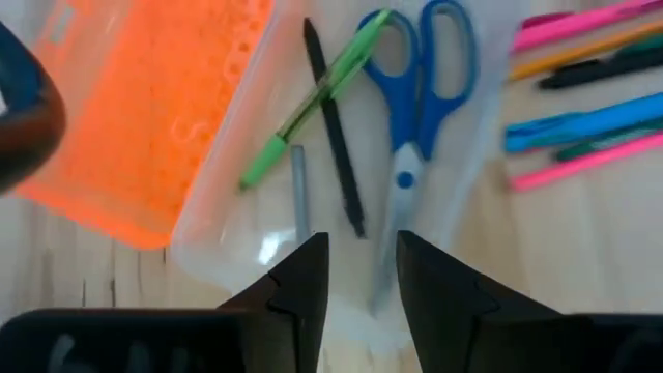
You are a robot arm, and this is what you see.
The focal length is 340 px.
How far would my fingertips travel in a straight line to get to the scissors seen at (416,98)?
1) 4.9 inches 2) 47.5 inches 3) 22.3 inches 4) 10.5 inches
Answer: 1
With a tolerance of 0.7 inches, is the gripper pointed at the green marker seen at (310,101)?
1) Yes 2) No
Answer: 2
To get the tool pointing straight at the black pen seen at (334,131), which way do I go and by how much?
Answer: 0.4 inches to the left and 0.8 inches up
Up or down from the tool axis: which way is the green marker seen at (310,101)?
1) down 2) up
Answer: 2
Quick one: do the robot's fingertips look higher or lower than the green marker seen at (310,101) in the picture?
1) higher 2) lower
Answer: 2
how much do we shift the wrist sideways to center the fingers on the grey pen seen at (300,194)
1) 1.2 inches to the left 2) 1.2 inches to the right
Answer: 1
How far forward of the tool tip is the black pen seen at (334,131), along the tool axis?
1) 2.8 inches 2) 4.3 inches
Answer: 2
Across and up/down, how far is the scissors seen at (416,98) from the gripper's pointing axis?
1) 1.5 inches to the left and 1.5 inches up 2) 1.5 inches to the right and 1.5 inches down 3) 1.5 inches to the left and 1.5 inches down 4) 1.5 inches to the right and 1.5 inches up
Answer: 4
